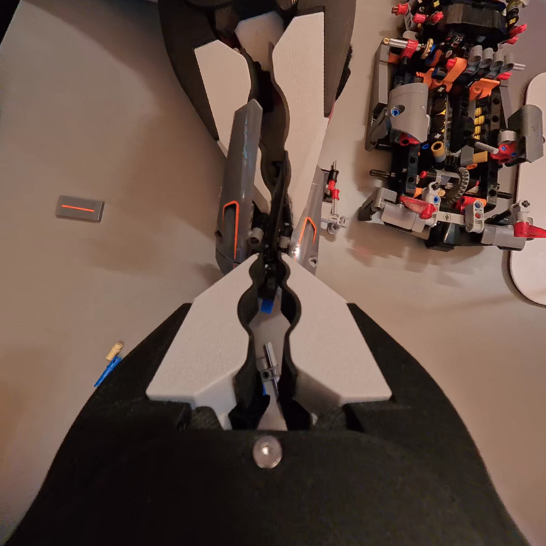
what is distance between the body-panel subassembly seen at column 241, row 188 and the car chassis seen at column 449, row 136
(A) 2.4 inches
(B) 7.2 inches
(C) 4.1 inches

(B)

distance camera pixel column 25, row 232
(A) 14.9 inches
(B) 7.4 inches

(B)

how far away is pixel column 242, row 412 from pixel column 0, row 107
(A) 6.9 inches
(B) 37.1 inches
(C) 12.1 inches
(D) 21.2 inches

(C)

Measure the straight-line distance from pixel column 505, row 208 to pixel column 206, row 104.
(A) 16.1 inches
(B) 10.3 inches
(C) 25.4 inches
(D) 39.9 inches

(B)

Please give distance of pixel column 299, row 445 from pixel column 282, row 174.
(A) 2.5 inches
(B) 5.1 inches
(C) 0.6 inches
(D) 1.2 inches

(B)

